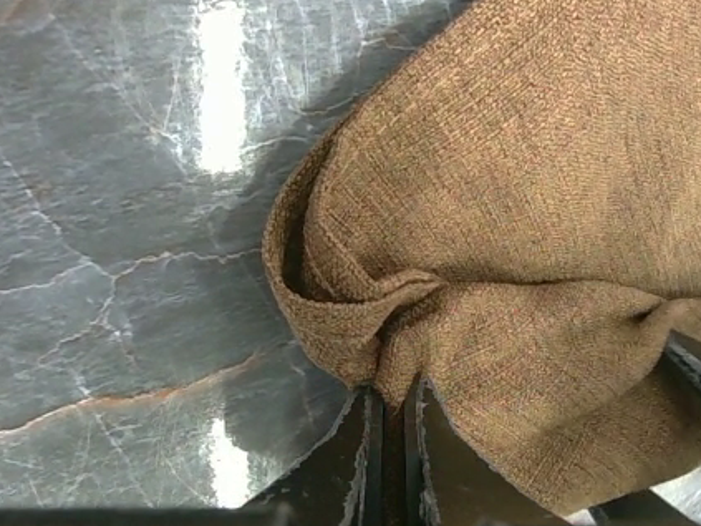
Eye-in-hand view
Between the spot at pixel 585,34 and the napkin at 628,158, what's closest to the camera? spot at pixel 585,34
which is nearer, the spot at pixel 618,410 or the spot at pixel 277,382 spot at pixel 277,382
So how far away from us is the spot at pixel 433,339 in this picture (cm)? 14.1
